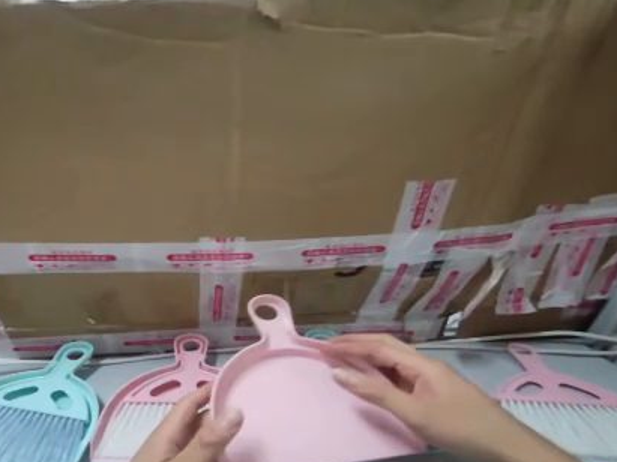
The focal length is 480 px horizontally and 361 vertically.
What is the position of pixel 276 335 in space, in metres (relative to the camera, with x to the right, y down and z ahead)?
(-0.030, 0.131, 0.442)

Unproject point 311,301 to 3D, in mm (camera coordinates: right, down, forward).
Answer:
(2, 112, 574)

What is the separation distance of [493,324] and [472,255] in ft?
0.585

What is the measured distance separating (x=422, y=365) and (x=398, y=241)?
0.171m

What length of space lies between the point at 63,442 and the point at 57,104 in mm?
388

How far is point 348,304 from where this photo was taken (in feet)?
1.852

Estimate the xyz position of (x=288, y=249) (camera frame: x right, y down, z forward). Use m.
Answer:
(-0.021, 0.025, 0.479)

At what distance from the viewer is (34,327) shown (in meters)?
0.474

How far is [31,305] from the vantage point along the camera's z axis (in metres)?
0.451

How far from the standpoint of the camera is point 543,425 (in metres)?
0.490

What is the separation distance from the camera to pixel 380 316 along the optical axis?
593 mm

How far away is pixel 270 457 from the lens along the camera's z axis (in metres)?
0.345

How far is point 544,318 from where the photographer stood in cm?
67.6

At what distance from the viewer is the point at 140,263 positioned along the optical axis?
0.441 m

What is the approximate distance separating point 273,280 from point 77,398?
26.0cm

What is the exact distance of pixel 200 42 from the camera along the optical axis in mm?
362
